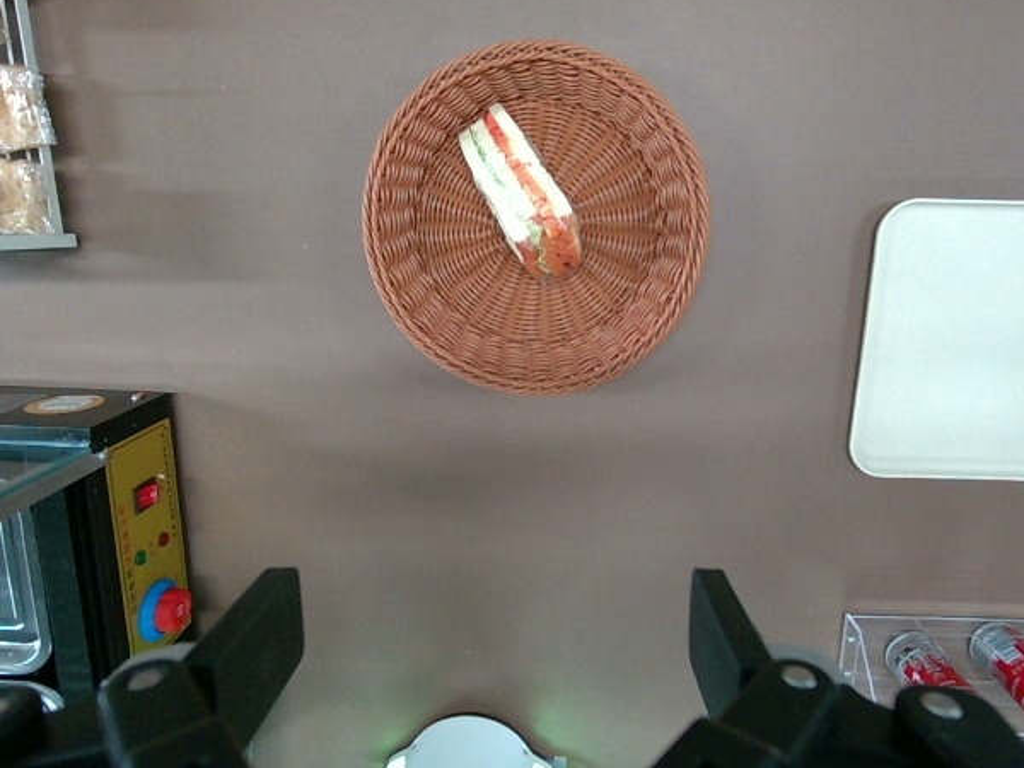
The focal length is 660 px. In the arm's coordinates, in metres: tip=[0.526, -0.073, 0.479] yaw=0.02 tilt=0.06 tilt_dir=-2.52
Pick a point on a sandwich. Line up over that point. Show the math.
Sandwich: pixel (521, 193)
Where the gripper would land: (557, 325)
Offset right in the image ≈ -0.024 m
Offset up in the image ≈ 0.113 m
Image right, in the arm's axes = (cos(yaw), sin(yaw)) = (cos(0.02), sin(0.02)) = (1.000, 0.020)
Image up, in the arm's axes = (-sin(yaw), cos(yaw)) = (-0.020, 1.000)
Move = offset right · image right + offset up · image up = -0.024 · (1.000, 0.020) + 0.113 · (-0.020, 1.000) = (-0.026, 0.113) m
Target = tip + move = (0.526, -0.073) + (-0.026, 0.113) = (0.500, 0.040) m
Distance to move = √((-0.026)² + 0.113²) = 0.116 m
Lined up before moving (within 0.02 m)? 0.116 ≥ 0.02, so no
